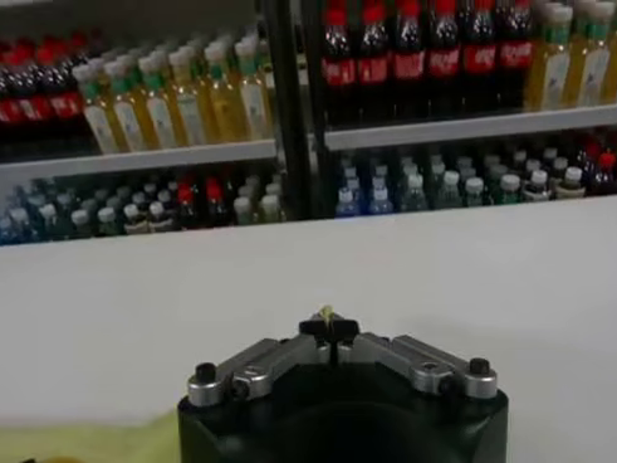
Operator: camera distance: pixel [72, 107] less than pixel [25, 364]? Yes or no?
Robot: no
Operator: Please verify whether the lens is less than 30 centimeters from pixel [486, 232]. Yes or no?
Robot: no
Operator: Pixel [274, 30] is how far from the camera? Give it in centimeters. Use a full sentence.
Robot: Pixel [274, 30] is at a depth of 73.5 centimeters.
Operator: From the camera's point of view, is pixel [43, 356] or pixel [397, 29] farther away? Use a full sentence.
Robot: Of pixel [397, 29] and pixel [43, 356], the one farther from the camera is pixel [397, 29].
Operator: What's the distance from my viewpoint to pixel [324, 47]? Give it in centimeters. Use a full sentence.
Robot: The image puts pixel [324, 47] at a depth of 85.0 centimeters.
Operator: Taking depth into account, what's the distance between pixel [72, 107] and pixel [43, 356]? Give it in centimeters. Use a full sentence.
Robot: The distance from pixel [72, 107] to pixel [43, 356] is 79.3 centimeters.
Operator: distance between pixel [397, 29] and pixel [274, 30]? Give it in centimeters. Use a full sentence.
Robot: The real-world distance between pixel [397, 29] and pixel [274, 30] is approximately 26.6 centimeters.
